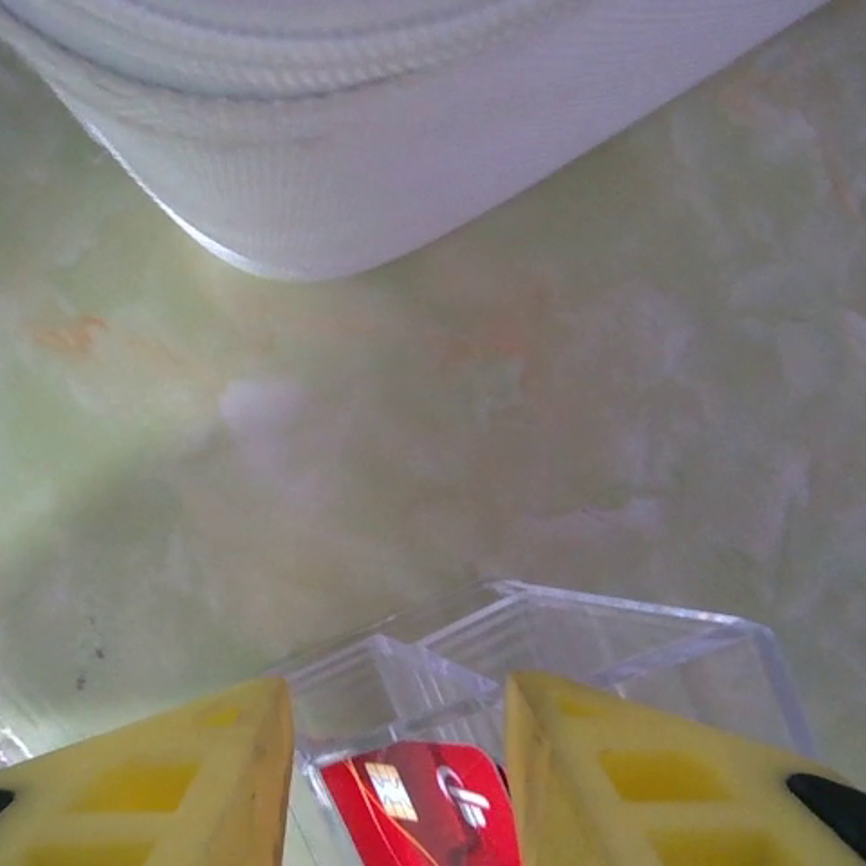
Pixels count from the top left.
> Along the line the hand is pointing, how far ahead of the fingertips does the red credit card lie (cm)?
2.0 cm
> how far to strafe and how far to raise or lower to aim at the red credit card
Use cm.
Right by 0.5 cm, down by 4.5 cm
